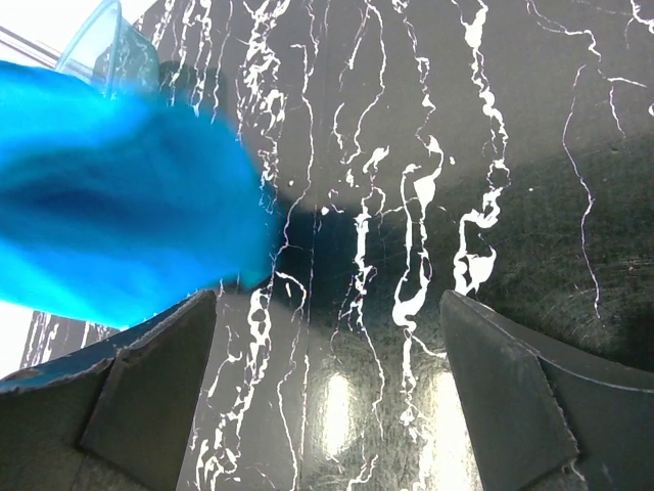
Q1. Depth to pixel 576,106, please. Measure in cm. Leave out the unit.
A1. 20.5

Q2. Depth to pixel 357,261, please. Measure in cm. Leave out the unit.
A2. 26.8

Q3. Depth to pixel 484,250, please. Measure in cm. Leave out the unit.
A3. 21.7

